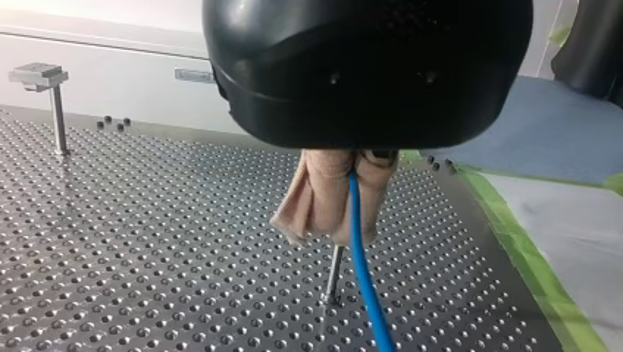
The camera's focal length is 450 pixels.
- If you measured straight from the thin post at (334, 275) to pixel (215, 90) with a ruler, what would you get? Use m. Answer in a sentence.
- The straight-line distance between the thin post at (334, 275) and pixel (215, 90) is 0.864 meters.
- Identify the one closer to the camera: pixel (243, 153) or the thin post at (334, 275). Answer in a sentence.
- The nearer to the camera, of pixel (243, 153) and the thin post at (334, 275), is the thin post at (334, 275).
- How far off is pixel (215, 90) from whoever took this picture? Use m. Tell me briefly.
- Measured from the camera, pixel (215, 90) is 1.128 meters away.
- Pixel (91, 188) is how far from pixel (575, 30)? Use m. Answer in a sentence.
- Taking depth into account, pixel (575, 30) and pixel (91, 188) are 1.230 meters apart.
